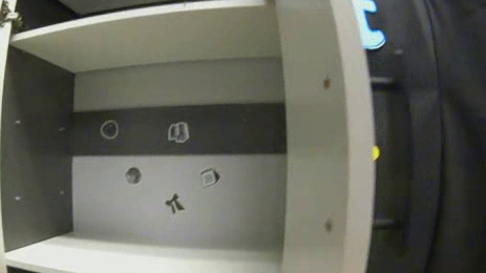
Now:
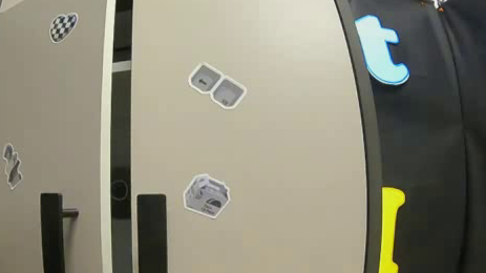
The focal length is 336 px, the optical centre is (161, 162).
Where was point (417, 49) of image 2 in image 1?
[396, 20]
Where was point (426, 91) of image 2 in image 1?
[404, 58]
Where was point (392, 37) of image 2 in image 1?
[370, 6]
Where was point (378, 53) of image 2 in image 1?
[360, 22]
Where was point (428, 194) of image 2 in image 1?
[405, 155]
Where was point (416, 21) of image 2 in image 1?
out of view
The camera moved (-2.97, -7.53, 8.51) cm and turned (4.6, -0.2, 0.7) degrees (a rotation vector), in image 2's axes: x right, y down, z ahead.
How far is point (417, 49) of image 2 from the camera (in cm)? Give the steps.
Match in image 1: (396, 20)
Lens distortion: too large to triangulate
Estimated depth ≈ 81.8 cm
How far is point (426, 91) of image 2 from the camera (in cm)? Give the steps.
Match in image 1: (404, 58)
Lens distortion: too large to triangulate
Estimated depth ≈ 79.6 cm
